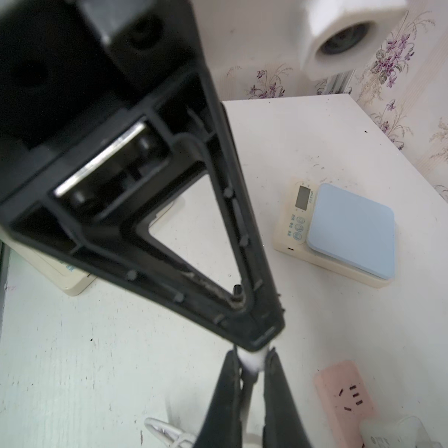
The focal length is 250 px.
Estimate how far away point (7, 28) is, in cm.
4.2
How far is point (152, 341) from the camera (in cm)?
27.3
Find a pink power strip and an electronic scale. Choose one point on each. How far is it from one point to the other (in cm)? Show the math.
Pink power strip: at (342, 391), depth: about 25.5 cm
Electronic scale: at (335, 229), depth: about 36.2 cm
Difference across the image: about 15.3 cm
Depth difference = 36.2 - 25.5 = 10.7 cm
Straight-line distance = sqrt(difference across the image^2 + depth difference^2) = sqrt(15.3^2 + 10.7^2) = 18.7 cm
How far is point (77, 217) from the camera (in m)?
0.07
